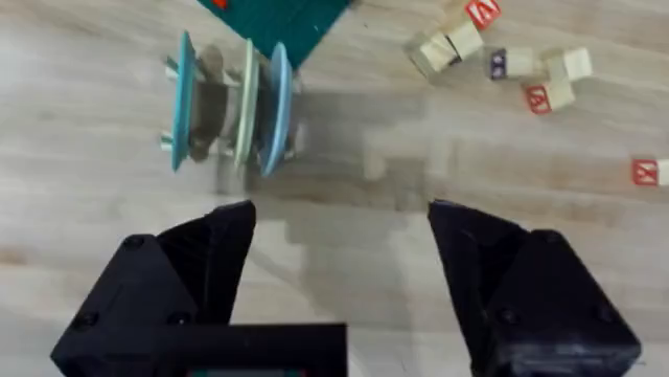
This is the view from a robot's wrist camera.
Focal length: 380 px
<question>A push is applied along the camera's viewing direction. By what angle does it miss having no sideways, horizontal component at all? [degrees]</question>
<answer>10</answer>
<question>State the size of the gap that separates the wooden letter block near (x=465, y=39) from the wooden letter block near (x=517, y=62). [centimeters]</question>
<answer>2.5</answer>
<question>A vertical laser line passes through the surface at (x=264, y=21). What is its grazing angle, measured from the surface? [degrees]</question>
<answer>88</answer>
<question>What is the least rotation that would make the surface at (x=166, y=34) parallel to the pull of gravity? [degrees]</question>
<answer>90</answer>
